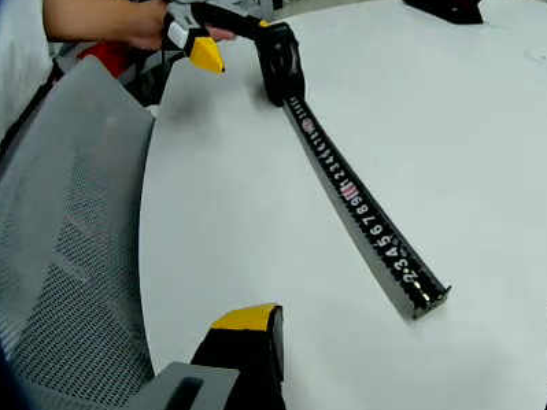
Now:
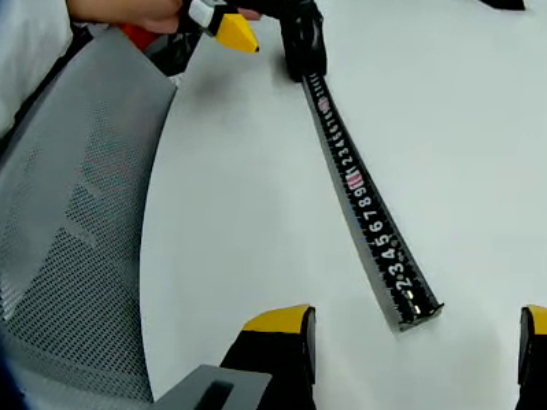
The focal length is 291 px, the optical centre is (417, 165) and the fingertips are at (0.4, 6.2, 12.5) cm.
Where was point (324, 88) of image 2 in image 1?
[306, 110]
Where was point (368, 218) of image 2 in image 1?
[367, 223]
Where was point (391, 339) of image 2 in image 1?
[404, 328]
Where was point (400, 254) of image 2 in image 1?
[403, 250]
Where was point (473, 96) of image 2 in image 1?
[445, 108]
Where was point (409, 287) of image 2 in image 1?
[415, 278]
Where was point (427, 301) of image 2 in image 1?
[434, 287]
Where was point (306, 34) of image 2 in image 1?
[285, 60]
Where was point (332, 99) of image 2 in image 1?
[316, 120]
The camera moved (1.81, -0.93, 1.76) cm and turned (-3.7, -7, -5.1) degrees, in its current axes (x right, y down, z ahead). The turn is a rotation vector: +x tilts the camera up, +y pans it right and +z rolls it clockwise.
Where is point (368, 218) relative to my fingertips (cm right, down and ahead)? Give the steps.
Same point in image 1: (367, 223)
Lens distortion: small
Corrected for the turn = (367, 223) rotated by (3.7, 7, 5.1) degrees = (399, 200)
Shift in x = 399 - 368 = 31 px
Pixels from centre = 399 - 417 = -18 px
Depth = (focal length * move right - pixels from centre * move ahead) / shift = (291 * 1.81 - (-18) * 1.76) / 31 = (526.71 - (-31.68)) / 31 = 558.39 / 31 = 18.0 cm
Right of the camera = (x - centre x) * depth / focal length = (368 - 417) * 18.0 / 291 = -3.0 cm
Down from the camera = (y - centre y) * depth / focal length = (218 - 165) * 18.0 / 291 = 3.3 cm
From the fingertips = (right, down, depth) - fingertips = (-3.0, 3.3, 18.0) - (0.4, 6.2, 12.5) = (-3.4, -2.9, 5.5) cm
Between the fingers? no
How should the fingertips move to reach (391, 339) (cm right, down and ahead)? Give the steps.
Same point in image 1: (404, 328)
Lens distortion: significant, but it mostly cancels in the depth
Corrected for the turn = (404, 328) rotated by (3.7, 7, 5.1) degrees = (426, 304)
Shift in x = 426 - 391 = 35 px
Pixels from centre = 426 - 417 = 9 px
Depth = (focal length * move right - pixels from centre * move ahead) / shift = (291 * 1.81 - 9 * 1.76) / 35 = (526.71 - 15.84) / 35 = 510.87 / 35 = 14.6 cm
Right of the camera: about -1.5 cm
Down from the camera: about 10.0 cm
From the fingertips = (right, down, depth) - fingertips = (-1.5, 10.0, 14.6) - (0.4, 6.2, 12.5) = (-1.9, 3.8, 2.1) cm
Between the fingers? no
